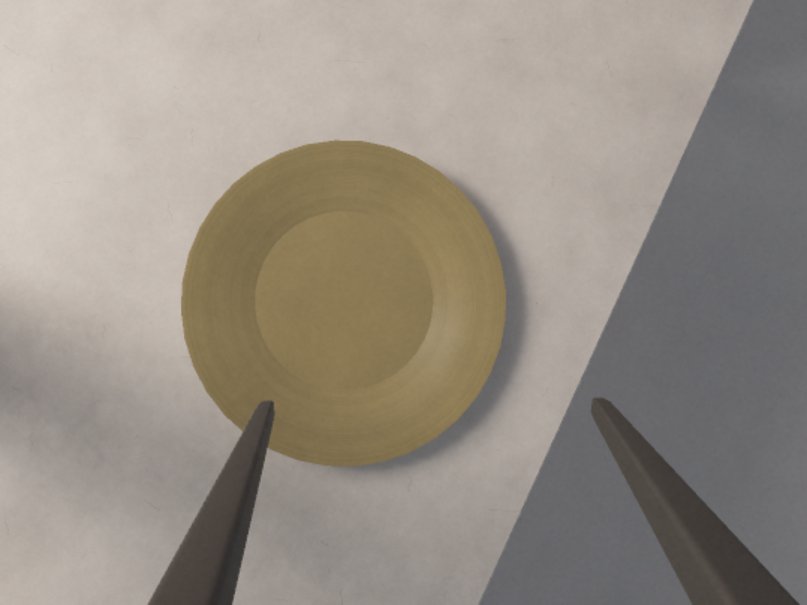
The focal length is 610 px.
Distance from the fingertips to the plate @ [345, 301]: 31 cm.
Distance from the fingertips to the surface at [346, 385]: 31 cm.
Distance from the fingertips to the surface at [482, 253]: 31 cm.
